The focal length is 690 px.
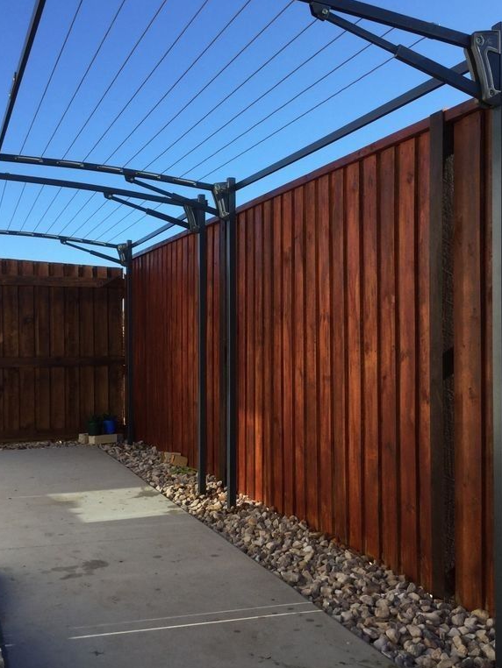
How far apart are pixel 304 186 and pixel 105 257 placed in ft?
17.3

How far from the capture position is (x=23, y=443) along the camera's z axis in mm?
9226

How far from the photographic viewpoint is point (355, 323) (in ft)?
13.2

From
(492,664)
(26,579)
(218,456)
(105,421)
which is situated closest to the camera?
(492,664)

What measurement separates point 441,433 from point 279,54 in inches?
80.4

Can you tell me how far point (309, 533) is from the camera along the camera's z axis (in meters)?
4.46

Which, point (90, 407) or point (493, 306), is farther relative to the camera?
point (90, 407)

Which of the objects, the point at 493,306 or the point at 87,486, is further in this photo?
the point at 87,486

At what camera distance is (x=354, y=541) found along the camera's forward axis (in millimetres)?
4056

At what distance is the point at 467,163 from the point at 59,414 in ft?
24.5

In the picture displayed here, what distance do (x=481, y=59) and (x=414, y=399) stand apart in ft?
5.30

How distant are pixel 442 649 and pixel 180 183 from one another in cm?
397

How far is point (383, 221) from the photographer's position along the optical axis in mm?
3763

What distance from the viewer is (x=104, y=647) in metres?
2.75

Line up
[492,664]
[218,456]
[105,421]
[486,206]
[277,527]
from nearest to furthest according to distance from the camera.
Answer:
[492,664], [486,206], [277,527], [218,456], [105,421]

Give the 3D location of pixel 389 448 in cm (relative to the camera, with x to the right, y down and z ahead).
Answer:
(75, 62, 371)

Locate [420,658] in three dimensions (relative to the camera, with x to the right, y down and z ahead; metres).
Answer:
(0.66, 1.26, 2.64)

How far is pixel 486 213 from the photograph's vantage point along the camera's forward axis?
120 inches

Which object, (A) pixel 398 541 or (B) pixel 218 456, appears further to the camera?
(B) pixel 218 456

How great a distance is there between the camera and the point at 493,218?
8.77 feet

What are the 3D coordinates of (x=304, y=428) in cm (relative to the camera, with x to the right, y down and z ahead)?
(37, 64, 466)

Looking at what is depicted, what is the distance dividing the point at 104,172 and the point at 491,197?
3.37 metres

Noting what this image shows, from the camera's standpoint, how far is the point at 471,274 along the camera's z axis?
311 cm
